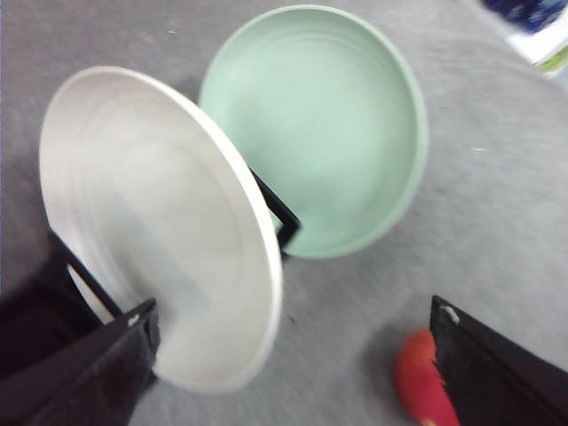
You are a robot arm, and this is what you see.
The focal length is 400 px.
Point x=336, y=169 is 0.08 meters above the tabletop.
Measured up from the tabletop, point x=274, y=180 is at 0.04 meters.
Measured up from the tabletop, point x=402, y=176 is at 0.12 meters.
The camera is 0.36 meters above the tabletop.
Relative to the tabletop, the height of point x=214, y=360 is 0.07 meters.
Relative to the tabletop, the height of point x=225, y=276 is 0.10 meters.
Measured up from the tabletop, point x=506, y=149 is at 0.00 meters.
